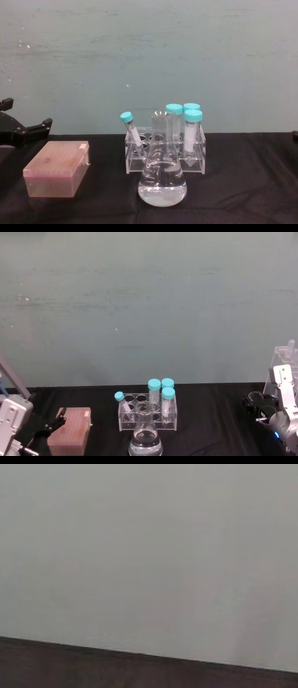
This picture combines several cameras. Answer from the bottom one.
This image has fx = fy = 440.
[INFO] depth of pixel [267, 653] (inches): 25
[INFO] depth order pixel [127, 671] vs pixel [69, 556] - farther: pixel [69, 556]
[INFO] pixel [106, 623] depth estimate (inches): 26
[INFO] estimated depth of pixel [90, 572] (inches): 24
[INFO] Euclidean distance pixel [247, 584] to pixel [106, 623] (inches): 9
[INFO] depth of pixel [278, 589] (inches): 22
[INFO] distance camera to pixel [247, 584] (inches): 22
